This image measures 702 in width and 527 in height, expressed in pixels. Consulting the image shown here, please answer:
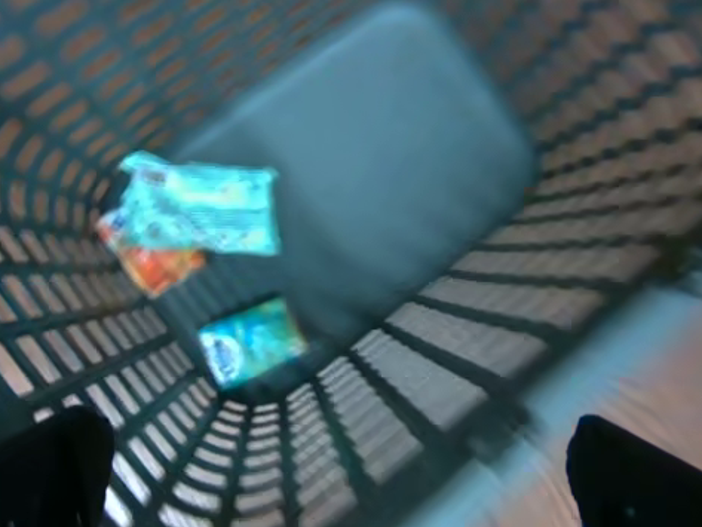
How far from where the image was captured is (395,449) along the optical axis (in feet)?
0.713

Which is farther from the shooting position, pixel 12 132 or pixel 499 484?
pixel 12 132

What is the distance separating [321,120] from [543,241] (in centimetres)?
21.3

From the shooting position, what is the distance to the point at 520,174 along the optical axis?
0.439 m

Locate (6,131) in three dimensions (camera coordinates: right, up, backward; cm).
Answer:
(-19.0, 7.3, -25.7)

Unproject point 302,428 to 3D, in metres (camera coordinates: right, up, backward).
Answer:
(-0.032, -0.107, -0.310)

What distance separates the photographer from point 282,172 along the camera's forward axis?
0.419m

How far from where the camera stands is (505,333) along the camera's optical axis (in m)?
0.248

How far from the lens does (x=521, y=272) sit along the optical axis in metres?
0.306

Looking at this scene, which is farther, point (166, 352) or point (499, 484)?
point (166, 352)

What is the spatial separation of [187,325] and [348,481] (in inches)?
9.16

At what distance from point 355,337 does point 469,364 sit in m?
0.177

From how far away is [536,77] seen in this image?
389 millimetres

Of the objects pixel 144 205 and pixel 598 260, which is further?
pixel 144 205

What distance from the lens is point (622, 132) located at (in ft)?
1.126

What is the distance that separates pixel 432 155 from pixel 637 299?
0.265 metres

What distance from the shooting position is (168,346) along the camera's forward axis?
1.194ft
